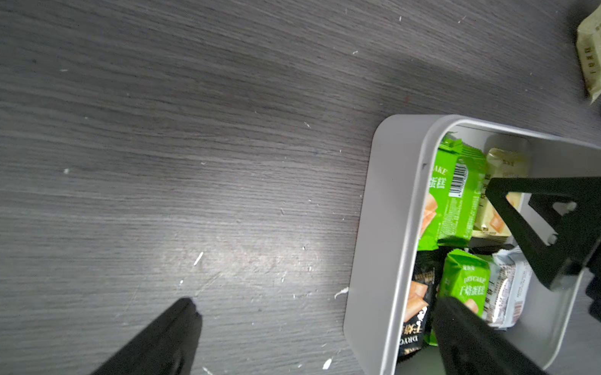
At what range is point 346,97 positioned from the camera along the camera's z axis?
17.2 cm

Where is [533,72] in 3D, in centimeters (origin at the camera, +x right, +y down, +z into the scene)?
(21.8, -10.1, 22.5)

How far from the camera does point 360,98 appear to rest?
0.576ft

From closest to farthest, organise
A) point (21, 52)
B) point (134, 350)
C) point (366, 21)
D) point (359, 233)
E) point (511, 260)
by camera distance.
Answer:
1. point (134, 350)
2. point (21, 52)
3. point (366, 21)
4. point (359, 233)
5. point (511, 260)

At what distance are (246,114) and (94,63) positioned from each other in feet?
0.25

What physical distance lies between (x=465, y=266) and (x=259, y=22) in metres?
0.22

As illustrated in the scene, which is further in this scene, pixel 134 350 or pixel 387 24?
pixel 387 24

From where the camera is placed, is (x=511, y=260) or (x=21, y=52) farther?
(x=511, y=260)

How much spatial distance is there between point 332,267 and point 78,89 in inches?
7.24

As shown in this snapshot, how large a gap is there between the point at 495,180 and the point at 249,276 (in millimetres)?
192

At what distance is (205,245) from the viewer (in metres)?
0.16

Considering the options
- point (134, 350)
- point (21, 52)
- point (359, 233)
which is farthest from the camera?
point (359, 233)

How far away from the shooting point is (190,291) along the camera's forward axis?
16.8 centimetres

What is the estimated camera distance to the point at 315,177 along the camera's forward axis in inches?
7.02

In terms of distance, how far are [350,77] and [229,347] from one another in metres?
0.20

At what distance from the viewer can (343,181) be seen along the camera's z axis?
0.19 meters

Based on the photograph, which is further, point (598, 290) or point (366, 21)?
point (366, 21)

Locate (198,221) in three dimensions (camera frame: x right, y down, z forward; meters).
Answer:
(-0.062, 0.019, 0.160)

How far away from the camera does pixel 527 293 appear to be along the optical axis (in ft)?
0.79

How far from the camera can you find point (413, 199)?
0.464 feet

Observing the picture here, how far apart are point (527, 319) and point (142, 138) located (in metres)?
0.35

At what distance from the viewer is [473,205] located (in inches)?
7.98

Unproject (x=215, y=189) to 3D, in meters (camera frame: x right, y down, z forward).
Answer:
(-0.052, 0.001, 0.159)
